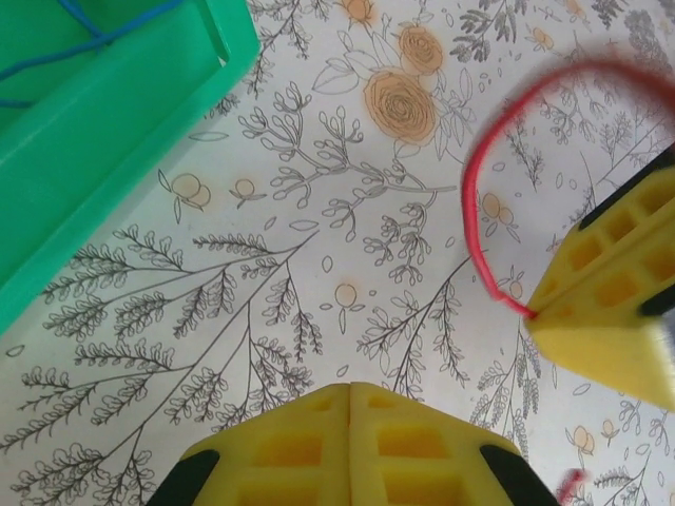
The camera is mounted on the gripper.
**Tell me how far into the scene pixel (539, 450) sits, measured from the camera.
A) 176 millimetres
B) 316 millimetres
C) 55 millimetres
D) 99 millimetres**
A

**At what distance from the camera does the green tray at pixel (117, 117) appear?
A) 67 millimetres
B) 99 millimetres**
B

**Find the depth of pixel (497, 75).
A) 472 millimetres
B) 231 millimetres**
B

